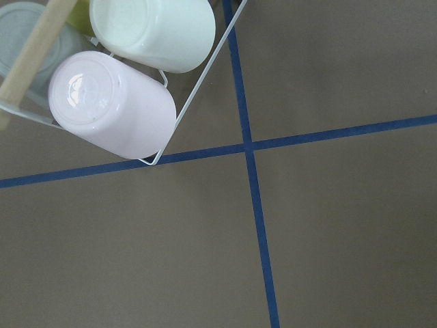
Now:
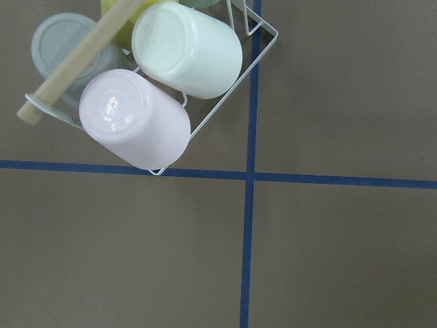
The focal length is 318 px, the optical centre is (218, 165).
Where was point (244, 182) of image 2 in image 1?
[243, 154]
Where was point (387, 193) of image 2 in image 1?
[394, 136]
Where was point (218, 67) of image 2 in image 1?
[190, 31]
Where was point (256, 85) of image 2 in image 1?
[236, 51]
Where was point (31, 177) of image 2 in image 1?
[24, 192]
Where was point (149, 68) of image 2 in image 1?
[115, 45]
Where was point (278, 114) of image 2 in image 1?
[265, 76]
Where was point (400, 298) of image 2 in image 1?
[426, 241]
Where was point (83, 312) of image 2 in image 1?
[106, 318]
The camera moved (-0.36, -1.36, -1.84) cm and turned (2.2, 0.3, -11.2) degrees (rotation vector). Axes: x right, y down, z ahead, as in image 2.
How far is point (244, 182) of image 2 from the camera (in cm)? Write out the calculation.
Same point in image 1: (243, 154)
Lens distortion: small
Without the rotation = (243, 154) rotated by (-2.2, -0.3, 11.2) degrees = (242, 171)
Parallax in y = 171 - 182 = -11 px
Pixels from centre = 171 - 165 = 6 px
Depth = (focal length * move down - pixels from centre * move ahead) / parallax = (318 * (-1.36) - 6 * (-1.84)) / (-11) = (-432.48 - (-11.04)) / (-11) = -421.44 / (-11) = 38.3 cm
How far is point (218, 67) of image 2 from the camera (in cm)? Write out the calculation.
Same point in image 1: (190, 31)
Lens distortion: small
Without the rotation = (190, 31) rotated by (-2.2, -0.3, 11.2) degrees = (214, 42)
Parallax in y = 42 - 67 = -25 px
Pixels from centre = 42 - 165 = -123 px
Depth = (focal length * move down - pixels from centre * move ahead) / parallax = (318 * (-1.36) - (-123) * (-1.84)) / (-25) = (-432.48 - 226.32) / (-25) = -658.8 / (-25) = 26.4 cm
